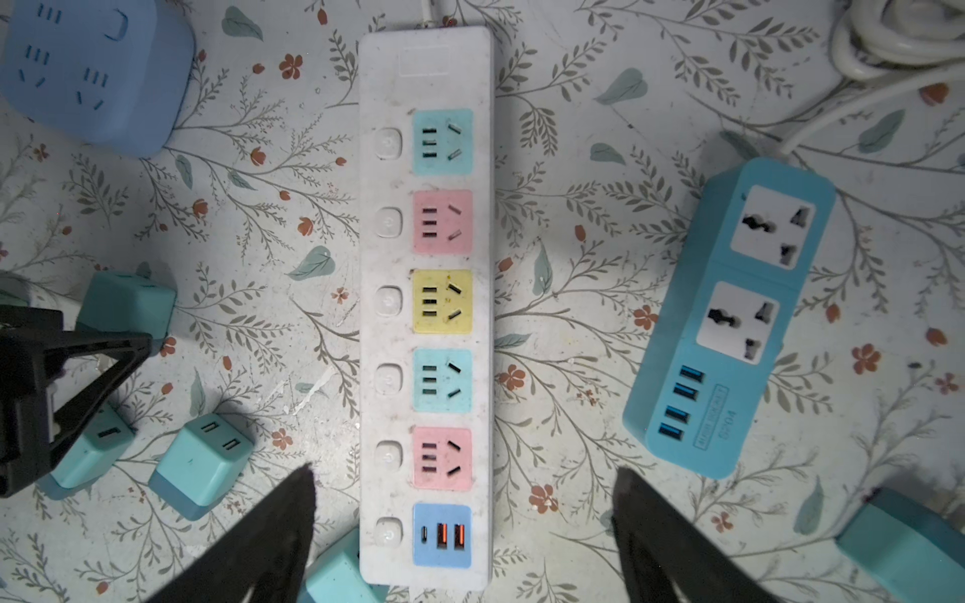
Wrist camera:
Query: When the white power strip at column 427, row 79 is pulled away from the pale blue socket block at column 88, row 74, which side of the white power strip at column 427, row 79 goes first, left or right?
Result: right
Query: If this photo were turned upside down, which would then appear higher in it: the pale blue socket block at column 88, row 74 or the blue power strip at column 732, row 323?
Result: the blue power strip
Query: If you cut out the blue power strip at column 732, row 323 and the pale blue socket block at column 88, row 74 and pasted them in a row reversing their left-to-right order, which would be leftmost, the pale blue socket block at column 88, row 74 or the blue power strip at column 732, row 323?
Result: the blue power strip
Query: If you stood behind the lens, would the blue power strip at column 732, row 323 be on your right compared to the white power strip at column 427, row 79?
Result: yes
